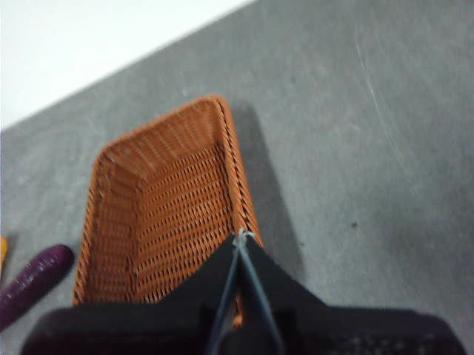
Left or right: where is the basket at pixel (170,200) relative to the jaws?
left
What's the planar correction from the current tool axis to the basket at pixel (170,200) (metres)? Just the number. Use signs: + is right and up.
(-0.090, -0.107)
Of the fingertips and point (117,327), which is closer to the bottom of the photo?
point (117,327)
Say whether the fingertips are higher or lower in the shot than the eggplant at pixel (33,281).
higher
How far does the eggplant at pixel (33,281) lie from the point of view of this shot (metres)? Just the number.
0.416
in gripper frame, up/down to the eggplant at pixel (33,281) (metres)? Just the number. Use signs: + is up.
-0.200
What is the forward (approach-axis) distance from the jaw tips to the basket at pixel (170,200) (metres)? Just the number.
0.266
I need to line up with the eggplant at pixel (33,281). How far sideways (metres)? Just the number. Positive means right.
-0.259
